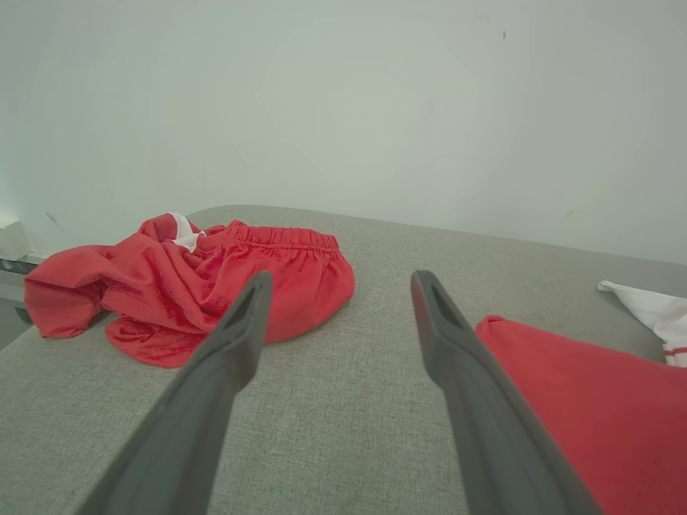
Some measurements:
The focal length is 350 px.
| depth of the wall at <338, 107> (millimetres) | 569 |
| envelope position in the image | no envelope in this image |
